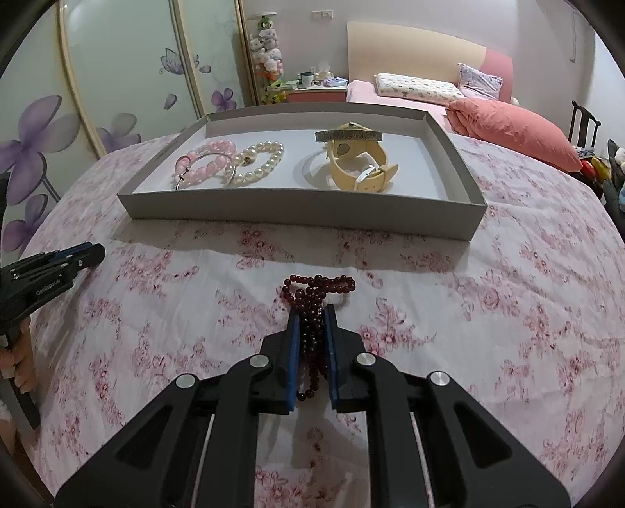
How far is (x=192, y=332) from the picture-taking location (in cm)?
12.8

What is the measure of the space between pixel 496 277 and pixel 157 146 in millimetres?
520

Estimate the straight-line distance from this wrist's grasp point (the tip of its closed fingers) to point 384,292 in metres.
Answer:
0.044

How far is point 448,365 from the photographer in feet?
0.341

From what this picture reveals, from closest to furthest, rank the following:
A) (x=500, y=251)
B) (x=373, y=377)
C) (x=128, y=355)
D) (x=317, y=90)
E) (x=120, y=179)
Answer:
(x=373, y=377), (x=128, y=355), (x=500, y=251), (x=120, y=179), (x=317, y=90)

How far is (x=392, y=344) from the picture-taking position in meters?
0.116

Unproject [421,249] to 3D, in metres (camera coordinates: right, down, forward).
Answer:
(0.075, -0.003, 0.154)

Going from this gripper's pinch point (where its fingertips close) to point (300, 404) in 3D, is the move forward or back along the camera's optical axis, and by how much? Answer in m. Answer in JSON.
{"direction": "back", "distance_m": 0.028}

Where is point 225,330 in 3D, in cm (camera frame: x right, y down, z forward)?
(-5.1, 4.4, 12.9)

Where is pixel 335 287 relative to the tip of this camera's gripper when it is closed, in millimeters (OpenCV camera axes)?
(12, -18, 8)

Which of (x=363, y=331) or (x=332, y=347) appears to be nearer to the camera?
(x=332, y=347)

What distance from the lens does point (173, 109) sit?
40.85 inches

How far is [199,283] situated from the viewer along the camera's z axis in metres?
0.151

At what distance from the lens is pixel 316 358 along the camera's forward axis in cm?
10.6

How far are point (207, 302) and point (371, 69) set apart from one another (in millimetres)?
2109

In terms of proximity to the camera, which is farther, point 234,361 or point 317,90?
point 317,90

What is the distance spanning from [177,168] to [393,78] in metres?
1.798

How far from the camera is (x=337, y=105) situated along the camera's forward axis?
277 mm

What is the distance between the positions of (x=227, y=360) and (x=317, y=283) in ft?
0.223

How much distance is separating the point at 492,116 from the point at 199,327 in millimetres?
1187

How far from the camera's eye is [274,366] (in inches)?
2.85

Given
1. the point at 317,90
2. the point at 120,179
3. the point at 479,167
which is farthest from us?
the point at 317,90

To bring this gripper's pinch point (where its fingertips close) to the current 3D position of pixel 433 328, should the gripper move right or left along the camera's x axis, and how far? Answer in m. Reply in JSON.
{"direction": "right", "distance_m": 0.067}

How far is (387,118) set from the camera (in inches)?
10.65

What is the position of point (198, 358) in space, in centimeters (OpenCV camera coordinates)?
(-6.5, 6.0, 11.7)

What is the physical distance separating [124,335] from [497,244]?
0.291 metres

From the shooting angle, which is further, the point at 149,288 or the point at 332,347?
the point at 149,288
